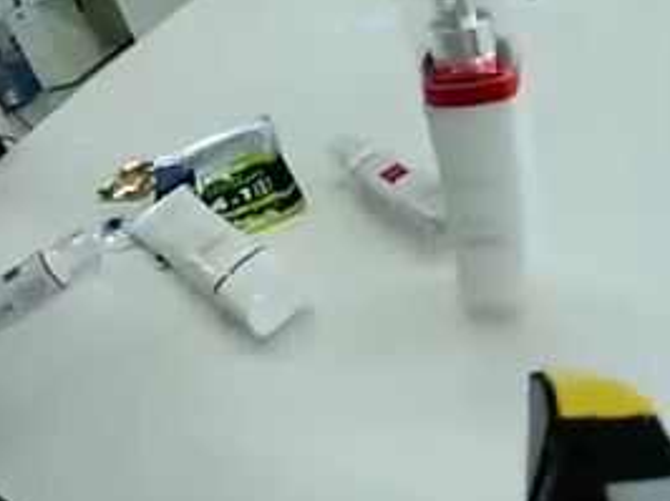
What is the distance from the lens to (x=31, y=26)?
313.1 cm

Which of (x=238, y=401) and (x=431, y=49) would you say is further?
(x=238, y=401)

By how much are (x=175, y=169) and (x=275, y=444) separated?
302 millimetres

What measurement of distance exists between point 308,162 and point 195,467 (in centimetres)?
25.2

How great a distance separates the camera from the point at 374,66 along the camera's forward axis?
50.5 cm

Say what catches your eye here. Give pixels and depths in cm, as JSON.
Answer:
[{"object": "larger white tube", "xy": [215, 263], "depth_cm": 30.8}, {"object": "green sachet", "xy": [240, 180], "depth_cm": 41.6}, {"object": "small tube", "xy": [386, 180], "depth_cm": 31.8}, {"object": "pump bottle", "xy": [469, 162], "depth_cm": 19.9}, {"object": "slim tube", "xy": [28, 285], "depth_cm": 36.1}]

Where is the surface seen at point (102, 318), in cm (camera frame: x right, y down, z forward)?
(-15.9, 5.2, 34.3)

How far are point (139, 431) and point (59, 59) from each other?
3.90 metres

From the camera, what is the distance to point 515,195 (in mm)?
207

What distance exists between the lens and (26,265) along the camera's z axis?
36.4cm

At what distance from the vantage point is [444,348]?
0.26 m

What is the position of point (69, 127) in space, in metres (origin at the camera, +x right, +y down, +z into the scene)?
(-0.371, -0.167, 0.660)

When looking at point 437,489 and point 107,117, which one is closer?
point 437,489

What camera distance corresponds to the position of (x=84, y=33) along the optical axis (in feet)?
11.35

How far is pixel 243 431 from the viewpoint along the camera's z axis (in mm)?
251

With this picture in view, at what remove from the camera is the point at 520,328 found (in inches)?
9.84

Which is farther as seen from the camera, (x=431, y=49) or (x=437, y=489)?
(x=437, y=489)

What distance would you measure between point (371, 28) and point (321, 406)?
1.545ft
